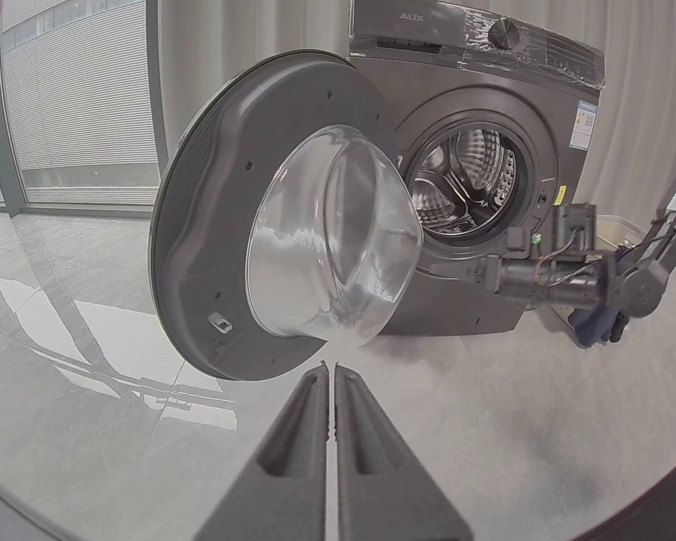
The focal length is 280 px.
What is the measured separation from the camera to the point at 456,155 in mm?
779

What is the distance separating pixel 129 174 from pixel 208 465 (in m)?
1.42

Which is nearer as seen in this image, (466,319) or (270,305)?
(270,305)

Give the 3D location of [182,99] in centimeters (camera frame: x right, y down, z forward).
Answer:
(-59.6, -63.3, 84.7)

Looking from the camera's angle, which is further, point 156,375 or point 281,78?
point 156,375

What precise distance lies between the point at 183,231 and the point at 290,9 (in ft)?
3.25

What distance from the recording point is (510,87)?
429 mm

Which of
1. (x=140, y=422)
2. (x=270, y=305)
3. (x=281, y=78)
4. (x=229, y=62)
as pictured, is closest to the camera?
(x=281, y=78)

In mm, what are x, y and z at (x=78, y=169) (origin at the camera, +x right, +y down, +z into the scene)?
(-1503, -519, 1170)

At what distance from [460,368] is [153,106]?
1501 millimetres

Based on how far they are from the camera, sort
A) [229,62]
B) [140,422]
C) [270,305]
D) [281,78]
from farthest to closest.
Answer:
[229,62] > [140,422] > [270,305] > [281,78]

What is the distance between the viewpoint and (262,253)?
0.27 m

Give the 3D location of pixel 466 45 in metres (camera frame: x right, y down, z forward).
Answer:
(0.243, -0.397, 0.383)

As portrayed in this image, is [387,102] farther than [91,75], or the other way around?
[91,75]

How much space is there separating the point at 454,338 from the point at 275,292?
72.7 centimetres

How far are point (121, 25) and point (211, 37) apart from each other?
55.6 cm

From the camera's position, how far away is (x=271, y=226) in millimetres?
259

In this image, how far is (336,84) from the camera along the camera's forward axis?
10.51 inches

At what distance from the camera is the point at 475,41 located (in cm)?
37.8

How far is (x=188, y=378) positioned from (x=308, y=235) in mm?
630

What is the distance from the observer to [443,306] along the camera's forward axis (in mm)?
762

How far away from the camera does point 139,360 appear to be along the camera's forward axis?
0.68 meters

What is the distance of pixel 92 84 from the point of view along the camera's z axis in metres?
0.88
